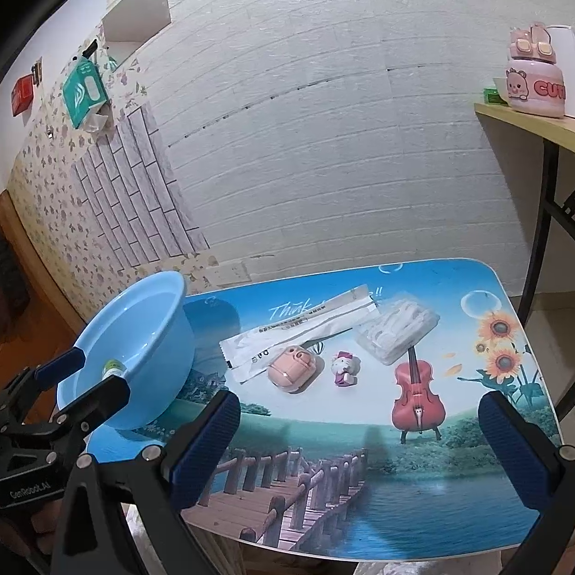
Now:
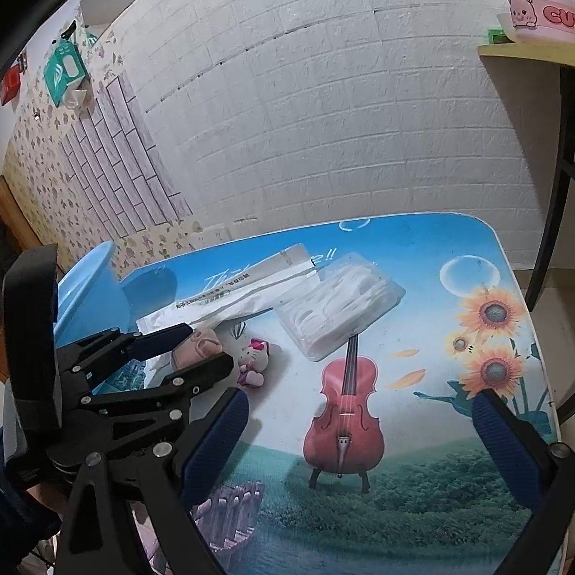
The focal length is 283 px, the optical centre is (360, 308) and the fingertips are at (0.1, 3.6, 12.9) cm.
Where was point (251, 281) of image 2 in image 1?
[325, 311]
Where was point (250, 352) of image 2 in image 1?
[344, 361]
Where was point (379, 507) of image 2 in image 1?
[449, 447]
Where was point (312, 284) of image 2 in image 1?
[373, 313]
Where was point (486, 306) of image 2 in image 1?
[494, 323]
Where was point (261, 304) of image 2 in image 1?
[335, 328]
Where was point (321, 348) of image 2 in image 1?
[392, 355]
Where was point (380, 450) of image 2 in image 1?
[443, 413]
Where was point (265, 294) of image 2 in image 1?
[338, 321]
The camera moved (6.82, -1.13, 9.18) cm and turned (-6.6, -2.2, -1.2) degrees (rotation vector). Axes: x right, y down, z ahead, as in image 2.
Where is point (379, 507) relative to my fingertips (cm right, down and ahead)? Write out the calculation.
Same point in image 1: (449, 447)
Lens distortion: too large to triangulate
Estimated depth ≈ 11.8 cm
Right of the camera ≈ 1.0 cm
Down from the camera ≈ 10.2 cm
Offset = (right, down, depth) - fingertips = (1.0, 10.2, 11.8) - (0.1, 3.6, 12.9) = (0.9, 6.6, -1.1) cm
If I closed now, would that point be between the fingertips? no
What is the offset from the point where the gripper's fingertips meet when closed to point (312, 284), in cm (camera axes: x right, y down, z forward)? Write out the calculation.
Same point in image 1: (373, 313)
Lens distortion: small
With the camera's turn undone = (373, 313) rotated by (6.6, 2.2, 1.2) degrees = (384, 281)
Shift in x = 384 - 312 = 72 px
Pixels from centre = 384 - 360 = 24 px
Depth = (focal length · move right - pixels from centre · move ahead) / shift = (283 · 6.82 - 24 · 9.18) / 72 = (1930.06 - 220.32) / 72 = 1709.74 / 72 = 23.7 cm
Right of the camera = (x - centre x) · depth / focal length = (312 - 360) · 23.7 / 283 = -4.0 cm
Down from the camera = (y - centre y) · depth / focal length = (284 - 308) · 23.7 / 283 = -2.0 cm
Offset = (right, down, depth) - fingertips = (-4.0, -2.0, 23.7) - (0.1, 3.6, 12.9) = (-4.1, -5.6, 10.8) cm
If I closed now, would that point be between the fingertips? no
